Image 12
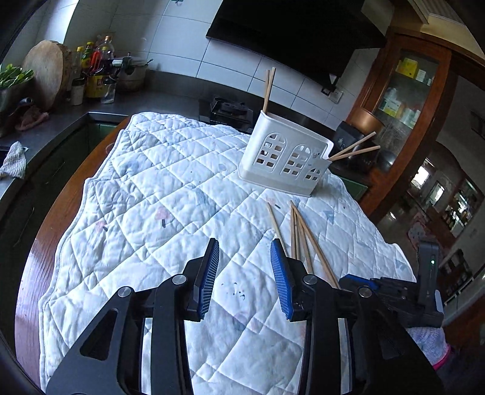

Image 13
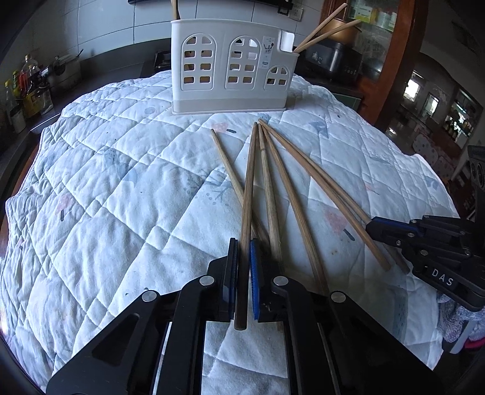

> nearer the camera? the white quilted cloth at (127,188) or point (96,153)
white quilted cloth at (127,188)
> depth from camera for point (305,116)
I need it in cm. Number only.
29.5
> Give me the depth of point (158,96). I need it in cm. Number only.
28.7
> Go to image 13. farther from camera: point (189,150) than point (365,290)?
yes
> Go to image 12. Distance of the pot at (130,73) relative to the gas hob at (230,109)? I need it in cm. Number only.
53.4
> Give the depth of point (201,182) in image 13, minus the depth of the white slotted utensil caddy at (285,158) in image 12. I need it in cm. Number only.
-20.3
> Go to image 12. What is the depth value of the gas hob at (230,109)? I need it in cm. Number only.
81.2
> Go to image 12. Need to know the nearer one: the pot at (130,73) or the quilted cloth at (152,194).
quilted cloth
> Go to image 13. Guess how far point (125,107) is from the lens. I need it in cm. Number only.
25.6
